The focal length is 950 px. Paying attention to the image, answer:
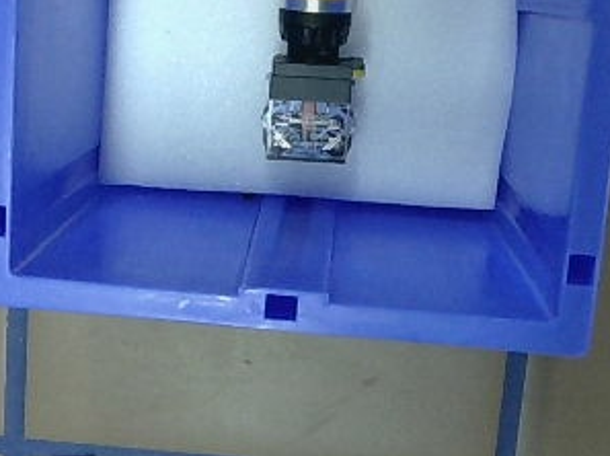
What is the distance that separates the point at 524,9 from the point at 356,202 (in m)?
0.110

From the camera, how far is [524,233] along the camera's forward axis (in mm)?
359

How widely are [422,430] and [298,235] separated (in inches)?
5.95

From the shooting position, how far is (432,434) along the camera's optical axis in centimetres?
47.7

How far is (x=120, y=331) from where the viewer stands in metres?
0.466

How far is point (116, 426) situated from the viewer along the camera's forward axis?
0.480 metres

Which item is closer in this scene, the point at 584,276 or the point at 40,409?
the point at 584,276

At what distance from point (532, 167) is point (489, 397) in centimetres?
15.9

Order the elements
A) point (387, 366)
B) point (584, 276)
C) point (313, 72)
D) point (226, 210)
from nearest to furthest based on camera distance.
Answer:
point (584, 276) < point (313, 72) < point (226, 210) < point (387, 366)

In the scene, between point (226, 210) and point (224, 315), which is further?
point (226, 210)

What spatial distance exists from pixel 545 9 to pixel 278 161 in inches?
5.13

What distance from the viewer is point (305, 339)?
46.5cm

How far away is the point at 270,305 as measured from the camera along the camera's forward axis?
316mm

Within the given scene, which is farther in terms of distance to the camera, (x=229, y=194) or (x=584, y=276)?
(x=229, y=194)

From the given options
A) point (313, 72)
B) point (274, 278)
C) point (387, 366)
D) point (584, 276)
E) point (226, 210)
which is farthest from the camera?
point (387, 366)

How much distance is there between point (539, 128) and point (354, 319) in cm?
10.2

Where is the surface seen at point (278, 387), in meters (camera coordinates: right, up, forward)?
(-0.013, -0.077, 0.472)

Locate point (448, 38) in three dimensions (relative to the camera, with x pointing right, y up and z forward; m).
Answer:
(0.060, 0.079, 0.392)

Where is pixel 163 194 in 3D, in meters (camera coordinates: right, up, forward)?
(-0.061, 0.015, 0.411)

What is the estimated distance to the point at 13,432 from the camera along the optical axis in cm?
48.2

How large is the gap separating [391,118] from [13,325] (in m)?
0.210

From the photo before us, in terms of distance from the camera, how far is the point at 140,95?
0.403 meters

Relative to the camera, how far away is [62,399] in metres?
0.477
